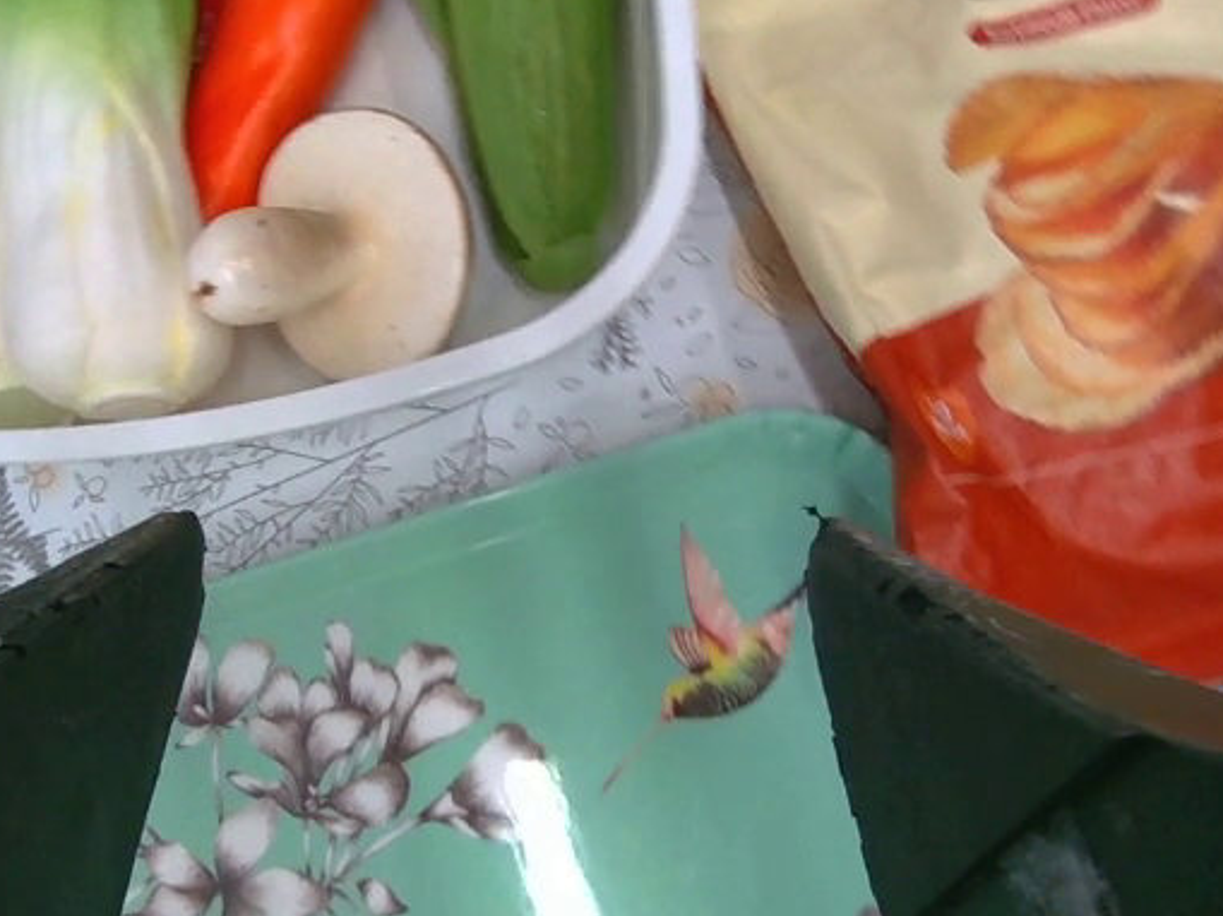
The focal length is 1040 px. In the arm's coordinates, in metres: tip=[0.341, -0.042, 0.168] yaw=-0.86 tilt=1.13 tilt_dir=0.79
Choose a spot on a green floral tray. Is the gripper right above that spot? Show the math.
Green floral tray: at (440, 667)
Going straight down, the gripper lands at: (600, 606)
Offset right in the picture ≈ -0.046 m
Offset up in the picture ≈ -0.017 m
Picture right, in the arm's axes = (cos(yaw), sin(yaw)) = (cos(-0.86), sin(-0.86)) = (0.652, -0.758)
Picture up, in the arm's axes = (-sin(yaw), cos(yaw)) = (0.758, 0.652)
Move = offset right · picture right + offset up · picture up = -0.046 · (0.652, -0.758) + (-0.017) · (0.758, 0.652) = (-0.043, 0.024) m
New position = tip + move = (0.341, -0.042) + (-0.043, 0.024) = (0.298, -0.018) m
Length of the move = √((-0.043)² + 0.024²) = 0.049 m
Lined up (within 0.02 m)? 0.049 ≥ 0.02, so no
